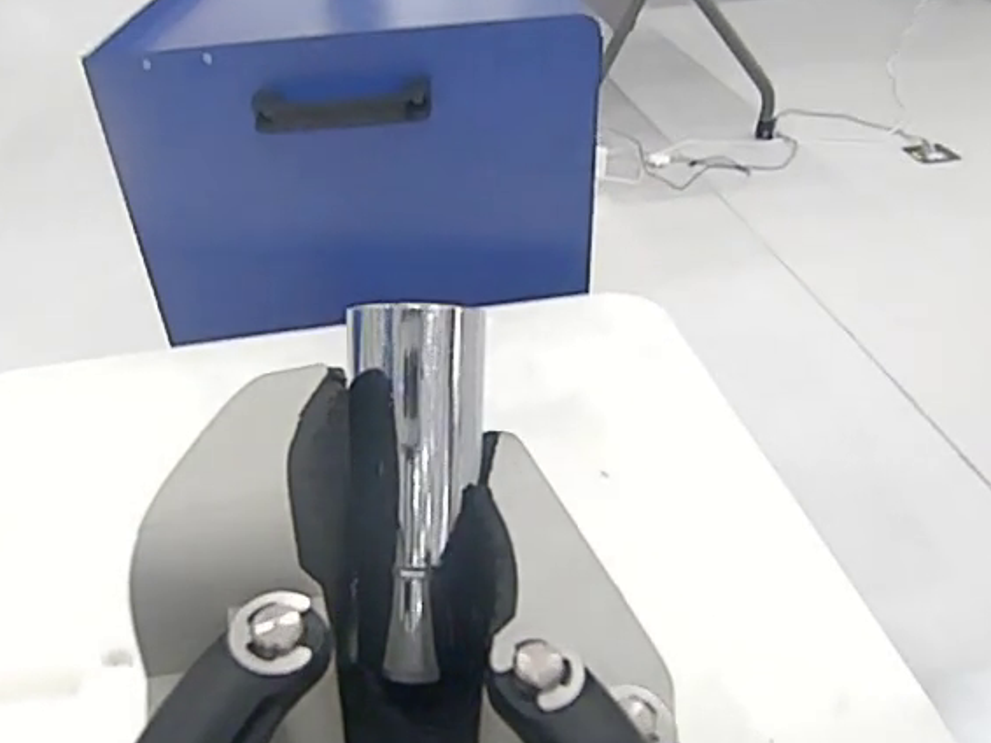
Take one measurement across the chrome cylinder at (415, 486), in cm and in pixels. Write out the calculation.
True size ~ 5.3 cm
Opposite edges: (415, 304), (415, 682)
Size in the image = 682 - 304 = 378 px
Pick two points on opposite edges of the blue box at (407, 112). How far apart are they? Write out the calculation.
True size ~ 40.0 cm
Opposite edges: (110, 151), (598, 88)
Size in the image = sqrt((598 - 110)**2 + (151 - 88)**2) = 492 px
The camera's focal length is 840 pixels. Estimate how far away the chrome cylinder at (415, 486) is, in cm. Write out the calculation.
Depth = focal length * true size / size in the image = 840 * 5.3 / 378 = 11.8 cm
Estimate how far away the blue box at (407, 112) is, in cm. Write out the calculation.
Depth = focal length * true size / size in the image = 840 * 40.0 / 492 = 68.3 cm
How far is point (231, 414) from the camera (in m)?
0.12
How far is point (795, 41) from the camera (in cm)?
321.1
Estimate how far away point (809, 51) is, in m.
3.11
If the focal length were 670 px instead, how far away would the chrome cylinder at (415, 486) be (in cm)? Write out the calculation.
Depth = focal length * true size / size in the image = 670 * 5.3 / 378 = 9.4 cm
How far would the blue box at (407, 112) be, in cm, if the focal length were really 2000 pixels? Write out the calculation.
Depth = focal length * true size / size in the image = 2000 * 40.0 / 492 = 162.6 cm
